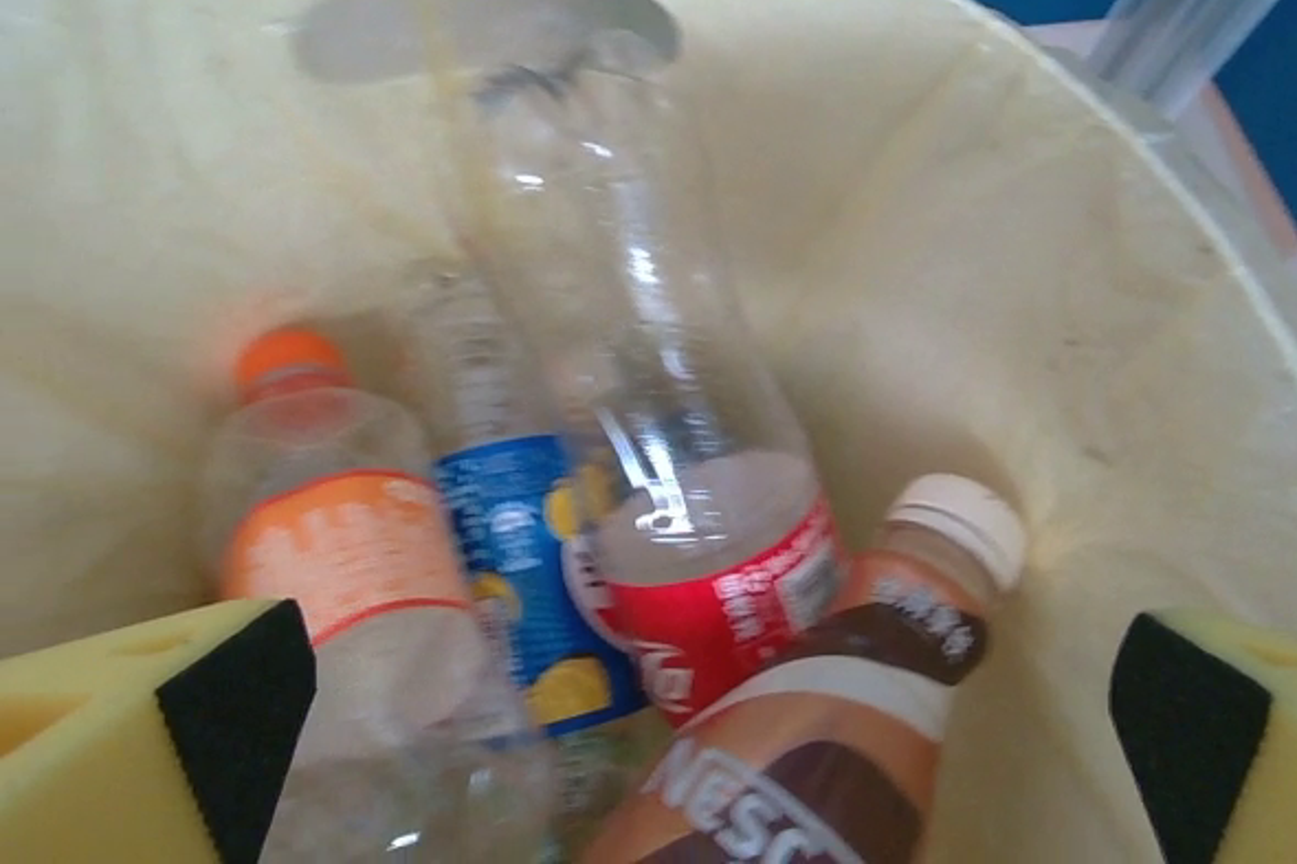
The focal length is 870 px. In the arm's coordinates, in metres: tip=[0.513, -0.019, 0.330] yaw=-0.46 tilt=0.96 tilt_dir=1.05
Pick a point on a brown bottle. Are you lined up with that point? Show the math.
Brown bottle: at (807, 766)
Where the gripper would land if lowered straight down: (656, 729)
Gap right in the image ≈ 0.025 m
Gap up in the image ≈ -0.010 m
Image right, in the arm's axes = (cos(yaw), sin(yaw)) = (cos(-0.46), sin(-0.46)) = (0.896, -0.444)
Image up, in the arm's axes = (-sin(yaw), cos(yaw)) = (0.444, 0.896)
Move = gap right × image right + gap up × image up = 0.025 × (0.896, -0.444) + (-0.010) × (0.444, 0.896) = (0.018, -0.020) m
New position = tip + move = (0.513, -0.019) + (0.018, -0.020) = (0.531, -0.039) m
Length of the move = √(0.018² + (-0.020)²) = 0.027 m
Lined up (within 0.02 m)? 0.027 ≥ 0.02, so no
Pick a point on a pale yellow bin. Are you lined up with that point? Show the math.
Pale yellow bin: at (1003, 286)
Where the gripper would land if lowered straight down: (656, 729)
Gap right in the image ≈ 0.072 m
Gap up in the image ≈ 0.087 m
Image right, in the arm's axes = (cos(yaw), sin(yaw)) = (cos(-0.46), sin(-0.46)) = (0.896, -0.444)
Image up, in the arm's axes = (-sin(yaw), cos(yaw)) = (0.444, 0.896)
Move = gap right × image right + gap up × image up = 0.072 × (0.896, -0.444) + 0.087 × (0.444, 0.896) = (0.103, 0.046) m
New position = tip + move = (0.513, -0.019) + (0.103, 0.046) = (0.616, 0.027) m
Length of the move = √(0.103² + 0.046²) = 0.113 m
Lined up (within 0.02 m)? 0.113 ≥ 0.02, so no
